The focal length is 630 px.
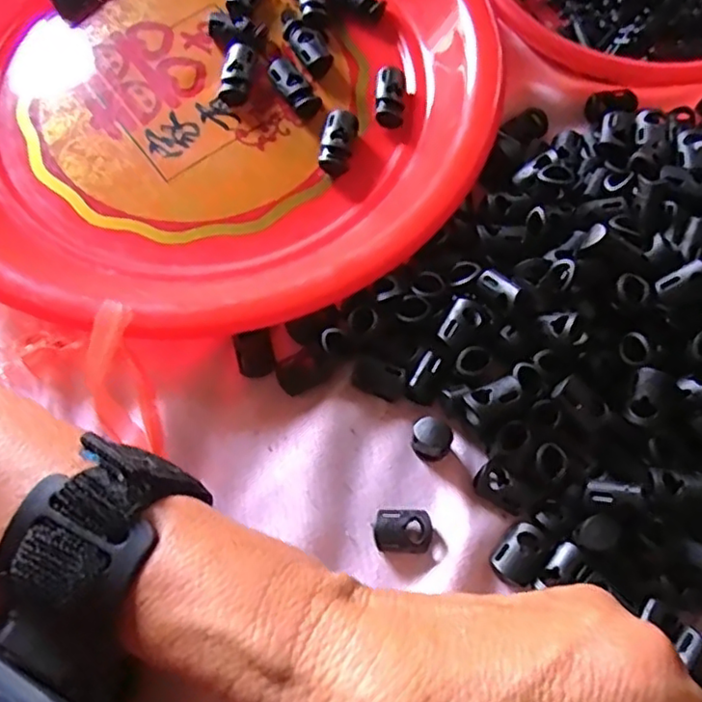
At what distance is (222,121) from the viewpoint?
28.2cm

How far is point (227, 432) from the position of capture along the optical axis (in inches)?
9.24

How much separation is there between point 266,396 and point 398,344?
0.054m

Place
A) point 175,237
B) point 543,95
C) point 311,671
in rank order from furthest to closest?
point 543,95
point 175,237
point 311,671

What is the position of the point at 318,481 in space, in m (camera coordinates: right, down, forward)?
(-0.012, 0.047, 0.224)

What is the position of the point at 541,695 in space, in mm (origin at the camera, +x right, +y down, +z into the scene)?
(42, 76, 138)

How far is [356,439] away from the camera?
234mm

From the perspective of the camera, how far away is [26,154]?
27.8cm

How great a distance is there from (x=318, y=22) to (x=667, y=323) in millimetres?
210

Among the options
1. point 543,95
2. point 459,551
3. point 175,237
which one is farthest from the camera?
point 543,95

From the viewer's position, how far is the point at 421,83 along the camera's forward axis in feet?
0.956

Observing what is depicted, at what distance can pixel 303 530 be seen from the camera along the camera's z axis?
0.218m

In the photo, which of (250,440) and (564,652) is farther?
(250,440)

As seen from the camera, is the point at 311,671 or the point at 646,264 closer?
the point at 311,671

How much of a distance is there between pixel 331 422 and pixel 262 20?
19.6 cm

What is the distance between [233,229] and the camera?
0.868 ft

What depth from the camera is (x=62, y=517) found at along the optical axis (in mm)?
159

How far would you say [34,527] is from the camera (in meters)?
0.158

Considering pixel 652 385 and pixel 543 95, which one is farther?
pixel 543 95

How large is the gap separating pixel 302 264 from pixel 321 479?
0.292 feet

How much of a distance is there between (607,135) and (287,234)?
14.1 cm

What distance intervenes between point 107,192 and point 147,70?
65 mm

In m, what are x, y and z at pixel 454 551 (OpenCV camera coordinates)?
(0.036, 0.069, 0.215)
